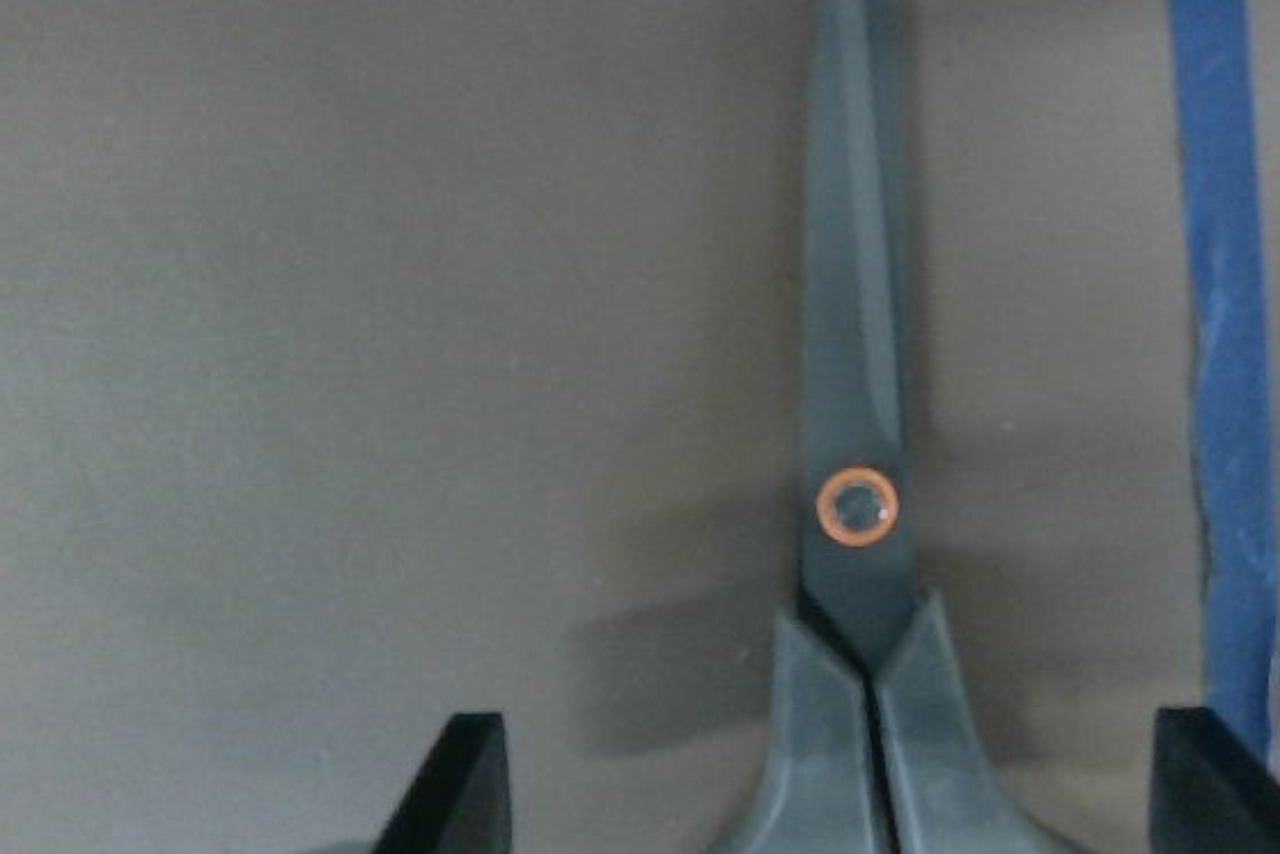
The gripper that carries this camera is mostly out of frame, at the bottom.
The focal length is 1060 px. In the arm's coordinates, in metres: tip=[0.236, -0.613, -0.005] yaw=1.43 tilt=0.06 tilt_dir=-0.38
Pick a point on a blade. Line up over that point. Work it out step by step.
Blade: at (859, 586)
Going straight down, the gripper lands at: (822, 816)
Offset right in the image ≈ 0.005 m
Offset up in the image ≈ 0.038 m
Image right, in the arm's axes = (cos(yaw), sin(yaw)) = (cos(1.43), sin(1.43)) = (0.140, 0.990)
Image up, in the arm's axes = (-sin(yaw), cos(yaw)) = (-0.990, 0.140)
Move = offset right × image right + offset up × image up = 0.005 × (0.140, 0.990) + 0.038 × (-0.990, 0.140) = (-0.037, 0.010) m
New position = tip + move = (0.236, -0.613) + (-0.037, 0.010) = (0.199, -0.603) m
Length of the move = √((-0.037)² + 0.010²) = 0.038 m
Lined up to begin with (within 0.02 m)? 0.038 ≥ 0.02, so no
